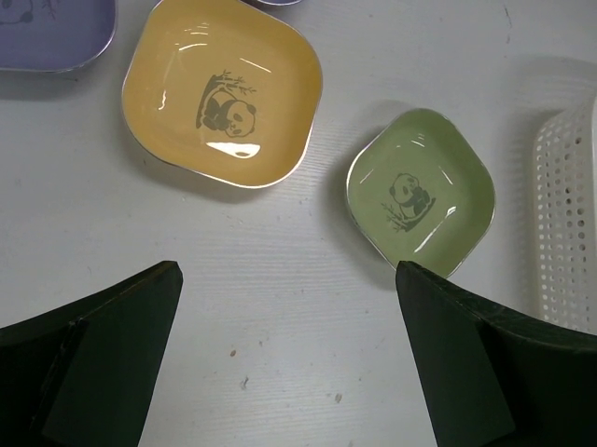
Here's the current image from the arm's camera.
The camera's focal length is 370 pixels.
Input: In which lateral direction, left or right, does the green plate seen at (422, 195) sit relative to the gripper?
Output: Right.
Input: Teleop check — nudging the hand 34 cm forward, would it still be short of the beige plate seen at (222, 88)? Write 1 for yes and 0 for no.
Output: 0
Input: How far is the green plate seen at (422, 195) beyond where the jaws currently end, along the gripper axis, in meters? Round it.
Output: 0.17 m.
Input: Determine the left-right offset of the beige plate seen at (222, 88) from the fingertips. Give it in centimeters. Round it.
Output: Left by 6 cm.
